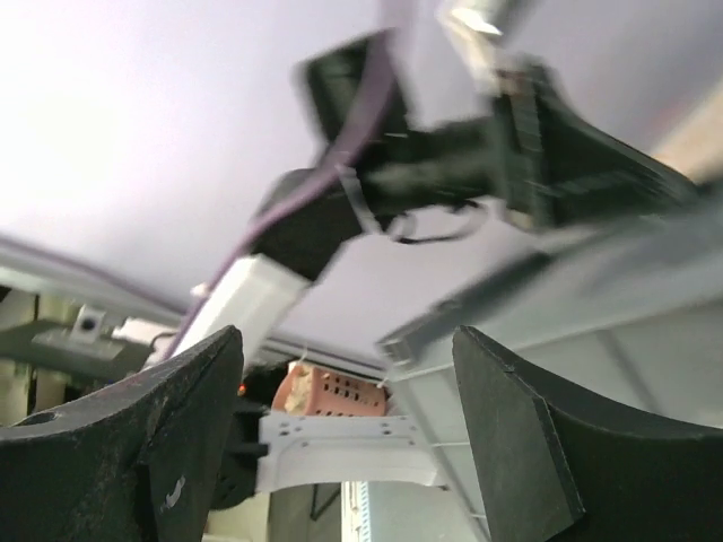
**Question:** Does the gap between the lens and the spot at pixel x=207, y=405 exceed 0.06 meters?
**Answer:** Yes.

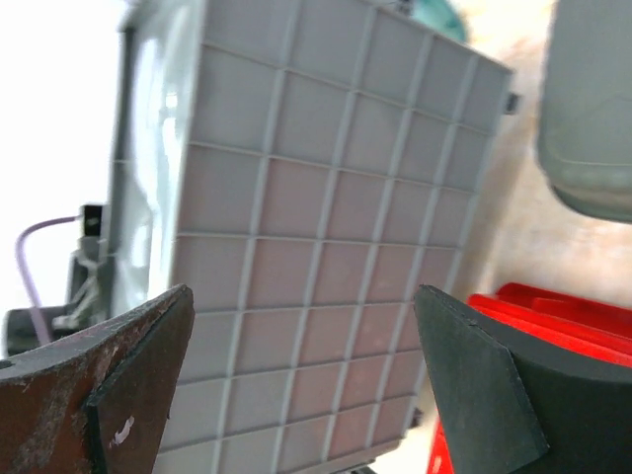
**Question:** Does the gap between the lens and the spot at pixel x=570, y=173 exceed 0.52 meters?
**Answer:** No.

